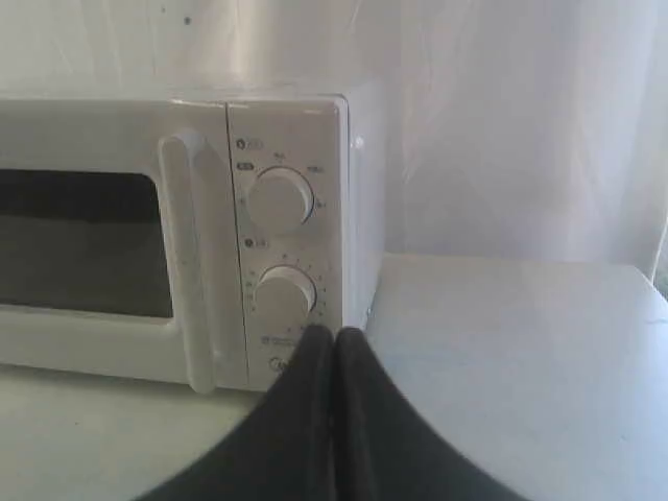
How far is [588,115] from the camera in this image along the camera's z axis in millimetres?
553

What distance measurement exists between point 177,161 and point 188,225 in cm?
4.1

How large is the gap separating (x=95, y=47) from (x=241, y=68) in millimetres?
188

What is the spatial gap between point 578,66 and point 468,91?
0.112 m

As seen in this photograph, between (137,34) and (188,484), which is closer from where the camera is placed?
(188,484)

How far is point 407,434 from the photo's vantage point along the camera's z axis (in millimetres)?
75

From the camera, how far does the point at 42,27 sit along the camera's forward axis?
0.642 metres

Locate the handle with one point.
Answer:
(193, 262)

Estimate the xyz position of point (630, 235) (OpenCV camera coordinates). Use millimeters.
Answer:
(339, 8, 590)

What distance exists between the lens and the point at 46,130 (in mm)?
330

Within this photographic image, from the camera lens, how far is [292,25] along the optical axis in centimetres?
58.0

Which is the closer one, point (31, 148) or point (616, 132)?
point (31, 148)

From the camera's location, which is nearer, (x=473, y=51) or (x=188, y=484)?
(x=188, y=484)

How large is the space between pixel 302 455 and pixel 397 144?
1.824ft

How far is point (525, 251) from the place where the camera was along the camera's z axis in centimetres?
62.0

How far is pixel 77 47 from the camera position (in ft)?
2.104

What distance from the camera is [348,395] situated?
8.9 cm

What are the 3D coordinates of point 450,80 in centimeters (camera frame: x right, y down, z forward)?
(12.9, -16.2, 56.8)
